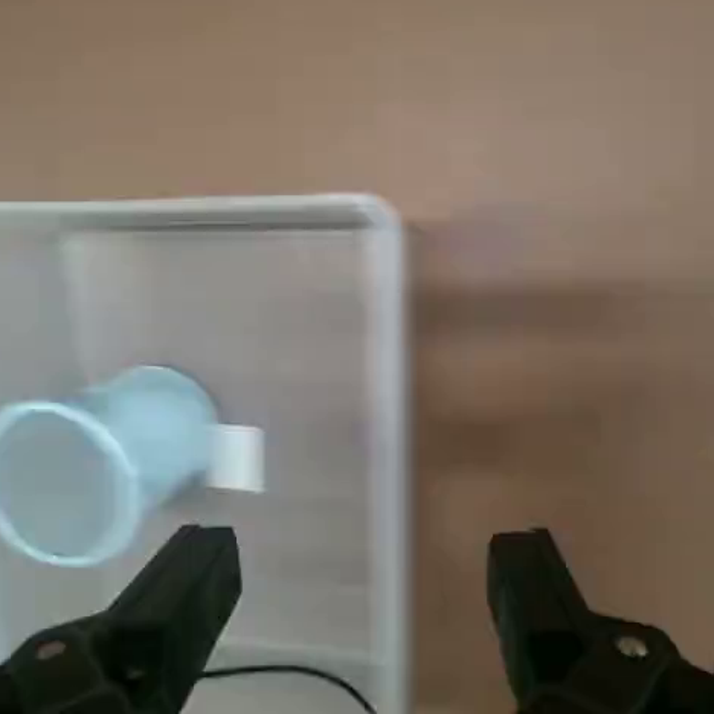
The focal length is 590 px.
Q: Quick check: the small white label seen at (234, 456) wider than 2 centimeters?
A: yep
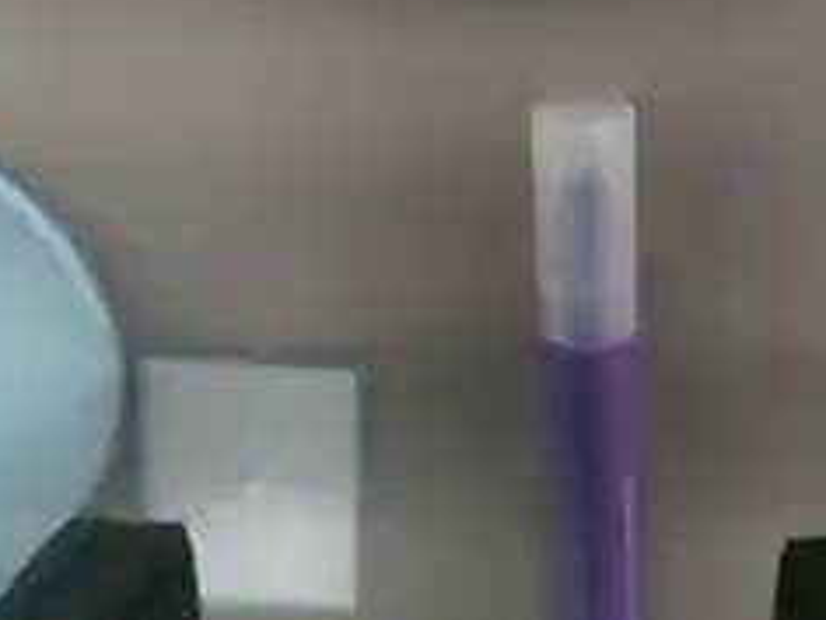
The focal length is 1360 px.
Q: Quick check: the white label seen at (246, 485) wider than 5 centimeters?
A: nope
